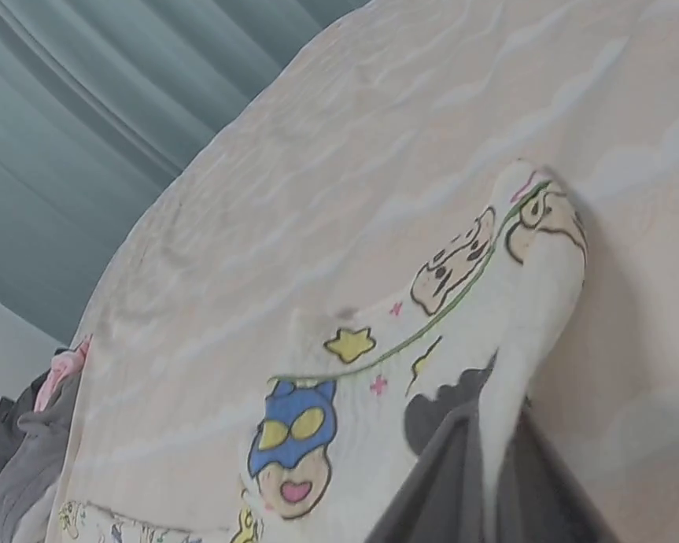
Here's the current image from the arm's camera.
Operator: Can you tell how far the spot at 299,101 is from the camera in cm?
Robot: 61.0 cm.
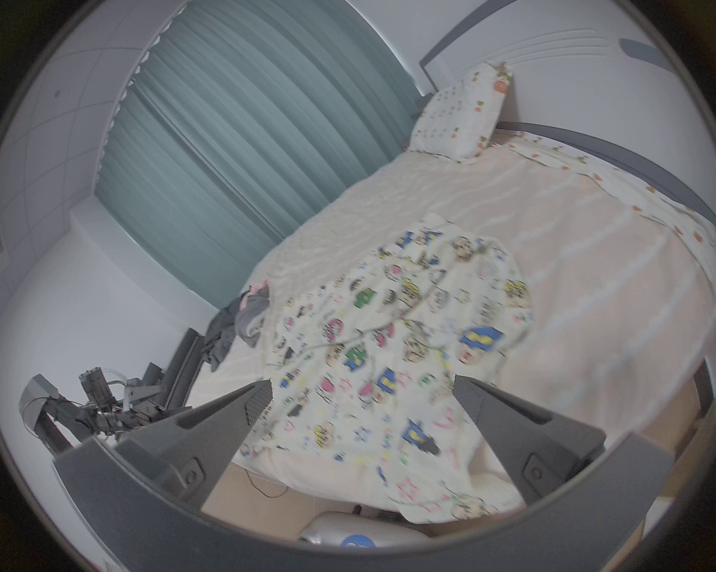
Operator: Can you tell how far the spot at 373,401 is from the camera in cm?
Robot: 25.4 cm.
